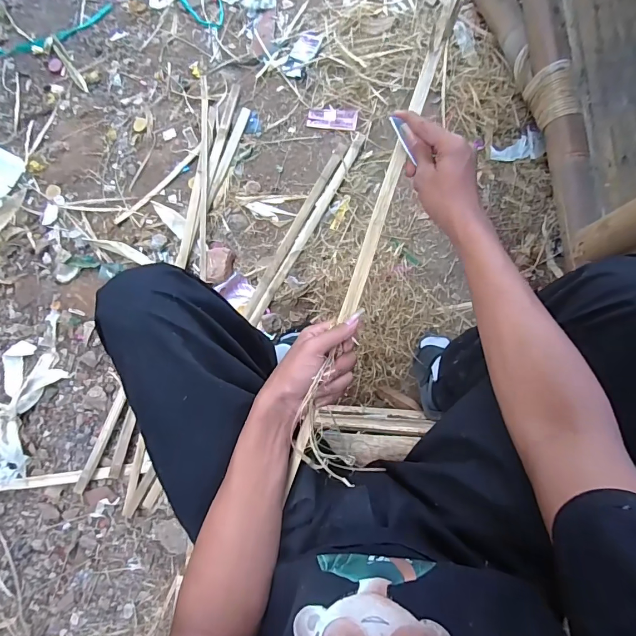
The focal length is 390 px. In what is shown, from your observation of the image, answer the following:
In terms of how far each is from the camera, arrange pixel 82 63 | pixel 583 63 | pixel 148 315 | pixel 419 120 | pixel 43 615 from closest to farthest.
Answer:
pixel 148 315, pixel 419 120, pixel 583 63, pixel 43 615, pixel 82 63

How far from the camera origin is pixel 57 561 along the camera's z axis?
868 millimetres

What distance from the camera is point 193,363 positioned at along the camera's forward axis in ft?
1.236

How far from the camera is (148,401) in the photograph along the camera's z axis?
0.385 meters

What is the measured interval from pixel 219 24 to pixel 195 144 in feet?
1.118

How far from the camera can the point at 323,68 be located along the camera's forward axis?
0.995 meters

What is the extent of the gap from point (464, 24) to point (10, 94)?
1.187 meters

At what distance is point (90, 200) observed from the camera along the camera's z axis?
1010 mm

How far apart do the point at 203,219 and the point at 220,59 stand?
0.456 metres

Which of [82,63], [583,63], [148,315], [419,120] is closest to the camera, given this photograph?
[148,315]

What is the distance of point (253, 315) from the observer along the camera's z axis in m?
0.921

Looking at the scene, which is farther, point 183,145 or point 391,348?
point 183,145

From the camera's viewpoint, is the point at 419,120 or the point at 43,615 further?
the point at 43,615

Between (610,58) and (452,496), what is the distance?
75.9 centimetres

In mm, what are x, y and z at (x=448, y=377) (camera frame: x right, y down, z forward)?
(213, 98, 645)

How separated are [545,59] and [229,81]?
0.717m

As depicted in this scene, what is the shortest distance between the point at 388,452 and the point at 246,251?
1.991ft

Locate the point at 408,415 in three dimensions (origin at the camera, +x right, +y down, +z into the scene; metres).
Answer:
(0.176, 0.189, 0.762)

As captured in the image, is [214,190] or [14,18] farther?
[14,18]

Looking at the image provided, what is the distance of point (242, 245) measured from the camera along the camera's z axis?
95.8 cm

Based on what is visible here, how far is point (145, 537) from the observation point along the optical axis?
2.840 ft

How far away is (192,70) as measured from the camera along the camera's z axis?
1025mm

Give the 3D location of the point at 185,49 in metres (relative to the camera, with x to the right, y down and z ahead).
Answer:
(-0.349, -0.706, 1.035)
